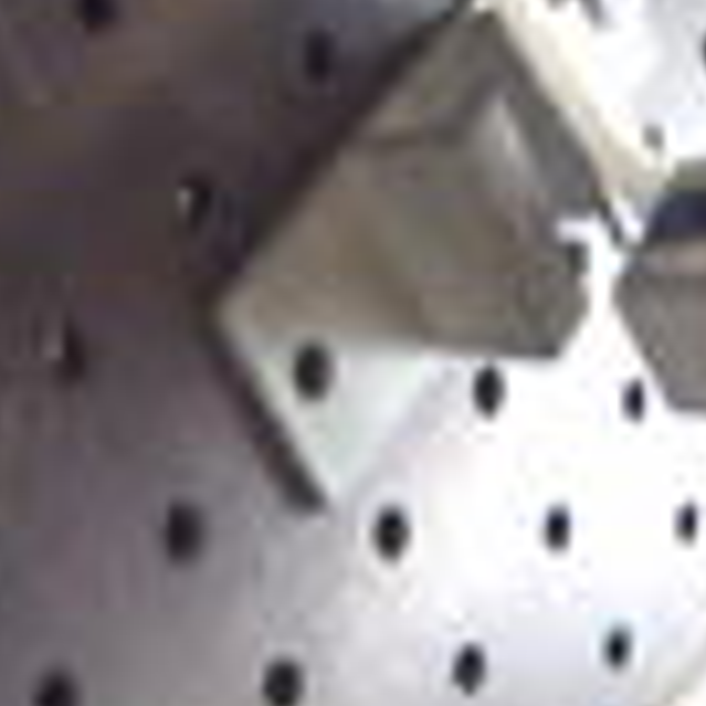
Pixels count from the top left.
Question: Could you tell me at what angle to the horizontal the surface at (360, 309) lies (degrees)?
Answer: 0

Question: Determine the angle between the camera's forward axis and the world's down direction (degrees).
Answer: 33

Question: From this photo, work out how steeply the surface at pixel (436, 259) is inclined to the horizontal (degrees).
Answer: 88

